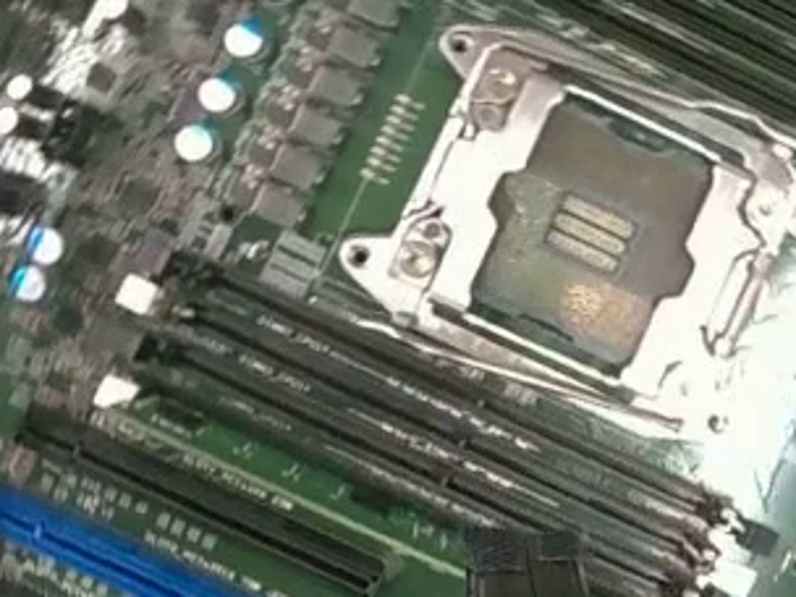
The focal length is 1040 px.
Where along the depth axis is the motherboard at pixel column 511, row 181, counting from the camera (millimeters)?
245 mm
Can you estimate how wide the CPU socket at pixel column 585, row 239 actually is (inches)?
3.3 in
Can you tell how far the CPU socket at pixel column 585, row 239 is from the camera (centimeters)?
24.6 cm
